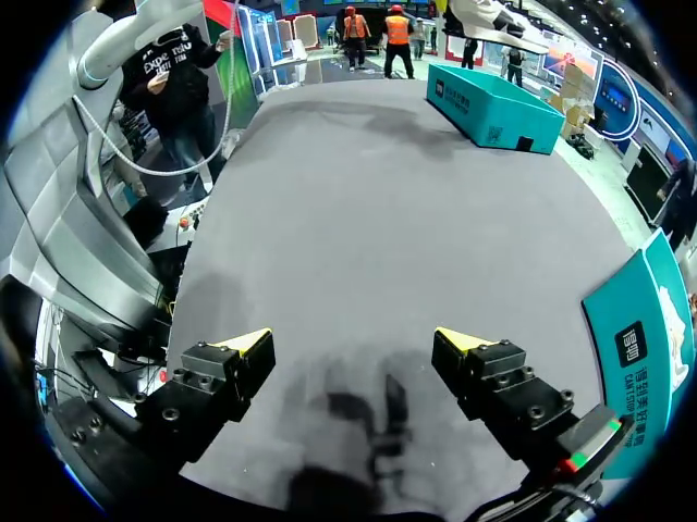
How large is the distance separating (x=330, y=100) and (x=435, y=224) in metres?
0.62

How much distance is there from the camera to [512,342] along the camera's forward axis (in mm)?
210

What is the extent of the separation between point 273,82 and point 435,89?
4333 millimetres

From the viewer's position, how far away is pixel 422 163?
0.41m

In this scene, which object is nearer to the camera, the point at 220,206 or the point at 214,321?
the point at 214,321

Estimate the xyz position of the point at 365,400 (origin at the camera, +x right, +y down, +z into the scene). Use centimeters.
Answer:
(1.2, 14.9, 19.4)

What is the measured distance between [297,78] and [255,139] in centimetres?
413.6

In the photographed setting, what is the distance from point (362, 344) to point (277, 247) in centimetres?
17.5

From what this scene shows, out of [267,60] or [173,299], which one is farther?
[267,60]

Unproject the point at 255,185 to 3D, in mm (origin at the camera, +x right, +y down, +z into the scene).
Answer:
(-187, -124, 400)

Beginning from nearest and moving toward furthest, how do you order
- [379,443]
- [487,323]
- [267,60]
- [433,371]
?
[379,443] < [433,371] < [487,323] < [267,60]

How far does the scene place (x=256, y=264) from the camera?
296 millimetres

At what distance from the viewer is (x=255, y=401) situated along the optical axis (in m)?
0.19

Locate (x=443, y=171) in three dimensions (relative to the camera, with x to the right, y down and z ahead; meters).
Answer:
(0.170, -0.150, 0.395)

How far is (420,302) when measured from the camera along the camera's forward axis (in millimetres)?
253

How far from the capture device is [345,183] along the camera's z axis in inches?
15.05

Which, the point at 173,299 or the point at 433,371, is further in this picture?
the point at 173,299

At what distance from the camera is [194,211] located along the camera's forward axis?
0.65 m

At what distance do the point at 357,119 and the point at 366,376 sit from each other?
0.59 metres

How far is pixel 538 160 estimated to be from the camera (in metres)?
0.43

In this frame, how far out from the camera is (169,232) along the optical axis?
2.151 ft

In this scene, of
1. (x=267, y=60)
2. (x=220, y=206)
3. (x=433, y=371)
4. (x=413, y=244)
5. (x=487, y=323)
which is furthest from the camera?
(x=267, y=60)

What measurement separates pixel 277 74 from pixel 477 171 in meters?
4.94
